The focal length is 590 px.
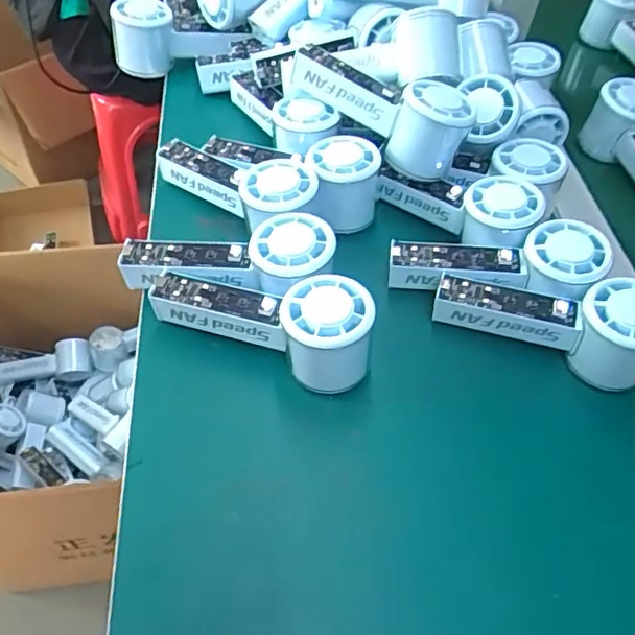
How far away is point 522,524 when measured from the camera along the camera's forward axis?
36.3 centimetres

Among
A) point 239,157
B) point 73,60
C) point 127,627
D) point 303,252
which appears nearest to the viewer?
point 127,627

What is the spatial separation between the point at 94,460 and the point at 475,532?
2.178 feet

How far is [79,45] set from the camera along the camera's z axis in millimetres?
1015

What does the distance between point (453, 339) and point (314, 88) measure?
0.767 ft

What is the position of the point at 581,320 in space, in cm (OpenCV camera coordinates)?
(17.4, 0.2, 38.5)

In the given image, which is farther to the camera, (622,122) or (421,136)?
(622,122)

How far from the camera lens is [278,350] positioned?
1.291 feet

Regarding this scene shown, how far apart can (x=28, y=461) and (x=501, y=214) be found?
74.3 cm

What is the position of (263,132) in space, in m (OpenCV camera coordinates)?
(-0.051, -0.175, 0.552)

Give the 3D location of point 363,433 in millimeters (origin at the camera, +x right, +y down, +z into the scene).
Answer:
(30, 76, 381)

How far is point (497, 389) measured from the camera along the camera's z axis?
0.40m

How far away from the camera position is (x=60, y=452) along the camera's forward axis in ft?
2.83

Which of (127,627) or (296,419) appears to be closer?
(127,627)

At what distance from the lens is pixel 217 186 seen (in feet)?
1.52

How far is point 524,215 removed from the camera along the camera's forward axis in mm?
416

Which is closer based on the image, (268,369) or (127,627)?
(127,627)

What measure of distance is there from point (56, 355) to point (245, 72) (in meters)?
0.64

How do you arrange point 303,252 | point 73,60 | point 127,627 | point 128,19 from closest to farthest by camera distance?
point 127,627, point 303,252, point 128,19, point 73,60

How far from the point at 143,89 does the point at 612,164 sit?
81.8cm

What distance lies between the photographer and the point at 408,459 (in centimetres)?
37.8

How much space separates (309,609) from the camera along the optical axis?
347 millimetres

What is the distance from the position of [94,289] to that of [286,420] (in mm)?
649
